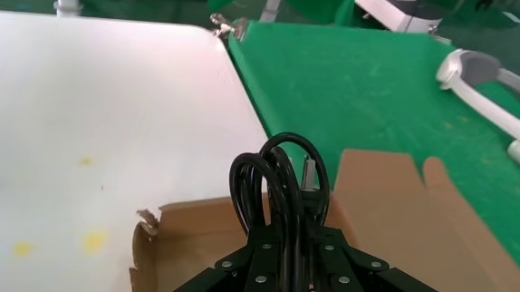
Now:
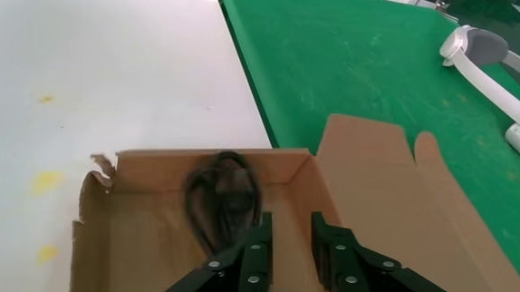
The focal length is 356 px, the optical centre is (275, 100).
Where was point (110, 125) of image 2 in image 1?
[144, 181]
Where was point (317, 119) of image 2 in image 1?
[329, 155]
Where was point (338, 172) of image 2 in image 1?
[355, 206]
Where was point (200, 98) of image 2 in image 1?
[221, 146]
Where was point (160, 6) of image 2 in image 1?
[175, 62]
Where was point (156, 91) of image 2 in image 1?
[181, 144]
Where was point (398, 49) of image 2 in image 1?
[397, 77]
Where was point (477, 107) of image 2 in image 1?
[478, 126]
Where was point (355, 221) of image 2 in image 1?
[375, 251]
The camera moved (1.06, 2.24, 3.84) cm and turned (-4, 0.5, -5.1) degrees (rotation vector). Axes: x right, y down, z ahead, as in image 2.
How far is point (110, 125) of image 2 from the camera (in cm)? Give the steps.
In image 1: (144, 181)
Lens distortion: small
With the camera's turn undone = (144, 181) rotated by (4, -0.5, 5.1) degrees = (137, 144)
Shift in x = 137 - 110 = 27 px
Pixels from centre = 137 - 275 = -138 px
Depth = (focal length * move right - pixels from centre * move ahead) / shift = (356 * 1.06 - (-138) * 3.84) / 27 = (377.36 - (-529.92)) / 27 = 907.28 / 27 = 33.6 cm
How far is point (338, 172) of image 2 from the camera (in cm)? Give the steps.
In image 1: (355, 206)
Lens distortion: small
With the camera's turn undone = (355, 206) rotated by (4, -0.5, 5.1) degrees = (342, 186)
Shift in y = 186 - 172 = 14 px
Pixels from centre = 186 - 100 = 86 px
Depth = (focal length * move down - pixels from centre * move ahead) / shift = (356 * 2.24 - 86 * 3.84) / 14 = (797.44 - 330.24) / 14 = 467.2 / 14 = 33.4 cm
